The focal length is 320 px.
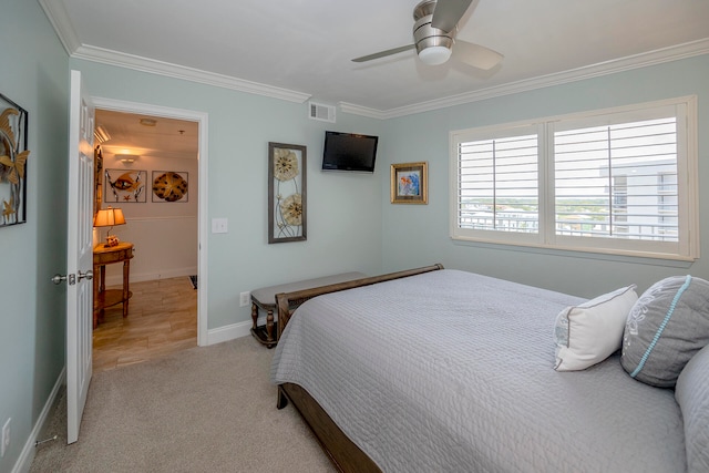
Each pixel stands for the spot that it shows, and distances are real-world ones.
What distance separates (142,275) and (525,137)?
596cm

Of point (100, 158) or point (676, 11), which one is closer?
point (676, 11)

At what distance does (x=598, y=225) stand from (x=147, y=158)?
251 inches

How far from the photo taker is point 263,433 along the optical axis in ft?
6.12

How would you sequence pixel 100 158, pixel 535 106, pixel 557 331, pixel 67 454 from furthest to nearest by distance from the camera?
1. pixel 100 158
2. pixel 535 106
3. pixel 67 454
4. pixel 557 331

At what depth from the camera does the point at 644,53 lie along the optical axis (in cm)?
240

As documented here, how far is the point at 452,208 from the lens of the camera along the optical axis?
354 cm

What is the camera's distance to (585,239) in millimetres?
2756

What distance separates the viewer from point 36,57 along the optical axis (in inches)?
66.9

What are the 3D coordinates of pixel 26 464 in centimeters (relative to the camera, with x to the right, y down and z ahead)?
(-159, 111, 157)

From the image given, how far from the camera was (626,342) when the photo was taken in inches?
43.6

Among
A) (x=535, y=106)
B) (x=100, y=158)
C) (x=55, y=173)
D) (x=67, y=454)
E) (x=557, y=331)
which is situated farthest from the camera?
(x=100, y=158)

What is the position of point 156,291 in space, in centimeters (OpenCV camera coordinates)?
(-295, 83, 484)

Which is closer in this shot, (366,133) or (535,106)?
(535,106)

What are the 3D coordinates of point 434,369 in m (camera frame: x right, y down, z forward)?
(0.29, 0.47, 1.16)

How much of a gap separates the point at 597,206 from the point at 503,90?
53.5 inches

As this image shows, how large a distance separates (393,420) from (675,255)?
2.57 m

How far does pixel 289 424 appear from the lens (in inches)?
76.2

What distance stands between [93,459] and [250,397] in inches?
33.0

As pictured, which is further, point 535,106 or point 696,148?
point 535,106

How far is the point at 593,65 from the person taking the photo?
2611 millimetres

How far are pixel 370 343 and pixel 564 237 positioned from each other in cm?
234

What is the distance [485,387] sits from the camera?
103 cm
